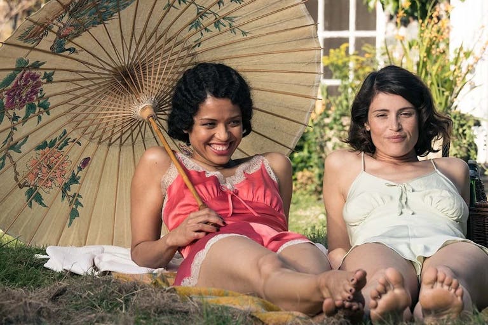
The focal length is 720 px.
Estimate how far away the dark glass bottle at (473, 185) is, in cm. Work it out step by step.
Opposite edges: (470, 159), (473, 205)
Real size ≈ 23.2 cm
Size in the image = sqrt((473 - 470)^2 + (205 - 159)^2) = 46 px
Distance = focal length * real size / size in the image = 720 * 23.2 / 46 = 363.1 cm
